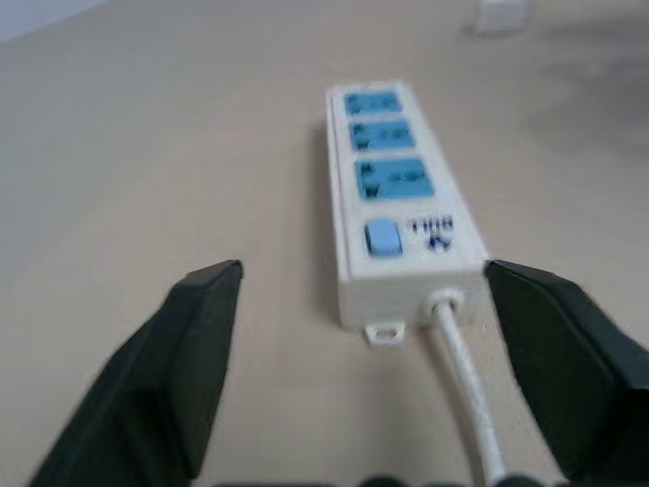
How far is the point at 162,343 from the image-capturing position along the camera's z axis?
0.065 meters

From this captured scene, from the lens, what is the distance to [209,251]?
207mm

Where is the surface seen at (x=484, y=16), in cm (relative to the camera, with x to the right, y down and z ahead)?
(16.0, -23.0, 39.6)

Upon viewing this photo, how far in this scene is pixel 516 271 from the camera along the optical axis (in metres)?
0.088

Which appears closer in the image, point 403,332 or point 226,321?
point 226,321

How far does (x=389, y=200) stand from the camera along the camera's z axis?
0.555 feet

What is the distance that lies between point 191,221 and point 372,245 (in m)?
0.122

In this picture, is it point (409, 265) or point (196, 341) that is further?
point (409, 265)

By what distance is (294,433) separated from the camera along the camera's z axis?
0.136 metres

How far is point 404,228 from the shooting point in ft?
0.512

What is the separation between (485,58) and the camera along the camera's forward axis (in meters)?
0.344

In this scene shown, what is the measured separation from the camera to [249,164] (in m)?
0.262

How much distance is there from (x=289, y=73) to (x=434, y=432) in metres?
0.328

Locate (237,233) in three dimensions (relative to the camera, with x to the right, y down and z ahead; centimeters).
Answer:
(-4.7, -0.6, 21.4)

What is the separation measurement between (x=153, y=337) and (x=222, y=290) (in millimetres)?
21

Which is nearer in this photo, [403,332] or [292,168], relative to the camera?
[403,332]

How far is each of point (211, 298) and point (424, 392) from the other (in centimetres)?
9.7
